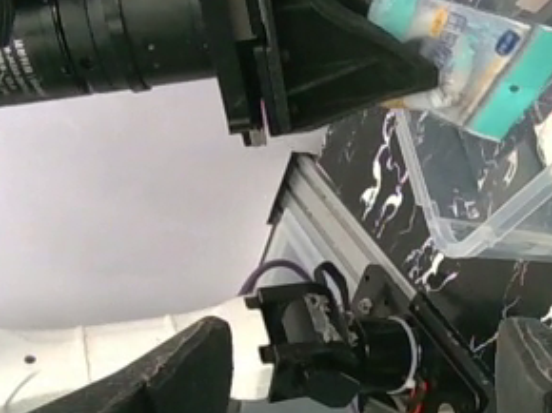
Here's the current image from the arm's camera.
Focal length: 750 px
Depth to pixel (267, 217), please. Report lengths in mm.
896 mm
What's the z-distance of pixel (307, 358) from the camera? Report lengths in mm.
541 mm
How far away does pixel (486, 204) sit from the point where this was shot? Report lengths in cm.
46.8 cm
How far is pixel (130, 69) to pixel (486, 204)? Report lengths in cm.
24.6 cm
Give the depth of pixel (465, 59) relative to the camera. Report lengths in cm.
35.8 cm
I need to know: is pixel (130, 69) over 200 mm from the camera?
yep
